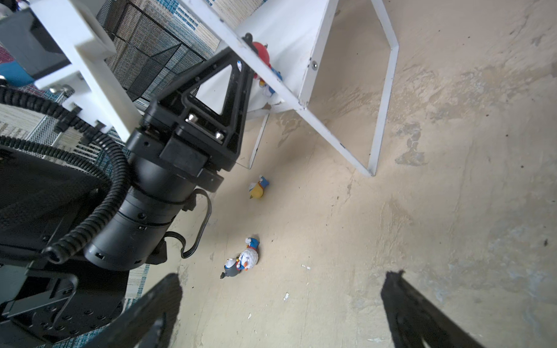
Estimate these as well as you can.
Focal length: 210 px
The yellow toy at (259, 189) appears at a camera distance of 40 cm.
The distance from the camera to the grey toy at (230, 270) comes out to 37 cm.
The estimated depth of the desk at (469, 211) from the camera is 20 cm.
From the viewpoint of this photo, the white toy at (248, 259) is 34 cm away.
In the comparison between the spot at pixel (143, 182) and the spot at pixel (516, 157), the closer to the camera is the spot at pixel (143, 182).
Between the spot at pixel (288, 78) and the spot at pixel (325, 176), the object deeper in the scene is the spot at pixel (325, 176).
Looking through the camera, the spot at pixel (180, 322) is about 46 cm away.
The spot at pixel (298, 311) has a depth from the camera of 28 cm.
